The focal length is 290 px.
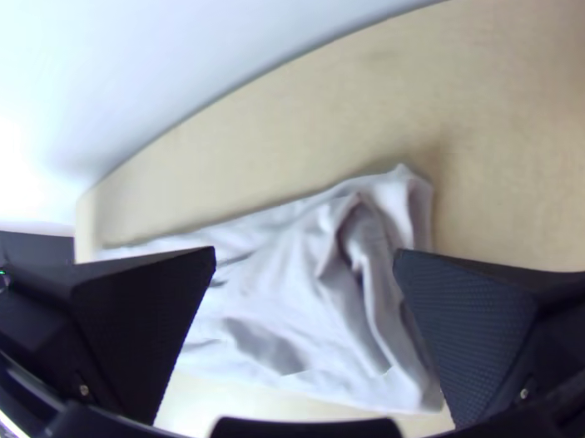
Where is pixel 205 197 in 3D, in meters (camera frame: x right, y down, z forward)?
(-0.105, -0.024, 0.332)

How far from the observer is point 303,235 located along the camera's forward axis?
226mm

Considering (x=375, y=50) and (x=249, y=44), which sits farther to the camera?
(x=249, y=44)

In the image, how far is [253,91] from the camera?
0.980 feet

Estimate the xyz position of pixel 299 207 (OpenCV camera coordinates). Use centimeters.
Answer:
(0.7, -1.1, 25.9)

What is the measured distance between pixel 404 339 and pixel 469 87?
0.205 metres

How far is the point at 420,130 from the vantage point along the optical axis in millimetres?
202

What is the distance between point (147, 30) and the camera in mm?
223

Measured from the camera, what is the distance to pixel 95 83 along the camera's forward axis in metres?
0.274

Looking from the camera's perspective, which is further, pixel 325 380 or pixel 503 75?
pixel 325 380

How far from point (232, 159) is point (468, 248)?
0.250 meters

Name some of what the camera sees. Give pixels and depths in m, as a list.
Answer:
- shirt (324,284): 0.208 m

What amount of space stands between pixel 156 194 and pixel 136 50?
0.214 metres

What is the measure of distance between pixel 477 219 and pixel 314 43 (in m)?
0.266

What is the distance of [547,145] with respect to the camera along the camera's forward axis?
0.473ft

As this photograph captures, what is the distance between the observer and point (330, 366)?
238 millimetres

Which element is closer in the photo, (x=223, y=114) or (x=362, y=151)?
(x=362, y=151)

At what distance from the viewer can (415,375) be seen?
0.624 ft
